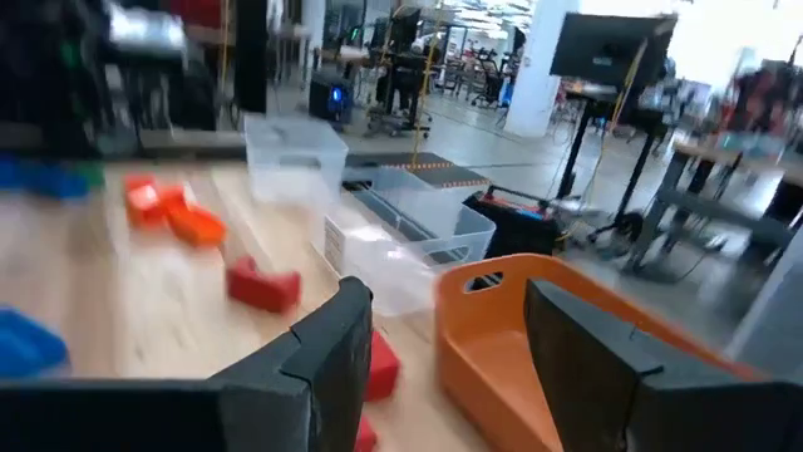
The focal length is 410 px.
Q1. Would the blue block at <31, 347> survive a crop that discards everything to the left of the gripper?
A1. No

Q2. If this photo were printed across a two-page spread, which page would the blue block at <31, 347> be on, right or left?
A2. Left

